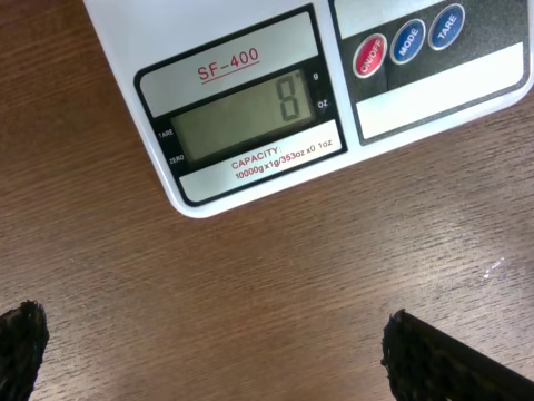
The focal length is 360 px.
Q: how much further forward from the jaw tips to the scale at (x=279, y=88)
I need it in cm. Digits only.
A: 7.0
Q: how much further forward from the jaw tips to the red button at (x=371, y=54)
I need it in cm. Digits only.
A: 7.3
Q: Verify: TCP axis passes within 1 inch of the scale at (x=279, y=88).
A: No
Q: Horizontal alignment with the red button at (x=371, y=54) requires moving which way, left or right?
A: right
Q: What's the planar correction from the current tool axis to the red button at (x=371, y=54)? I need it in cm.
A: 5.6 to the right, 6.3 up
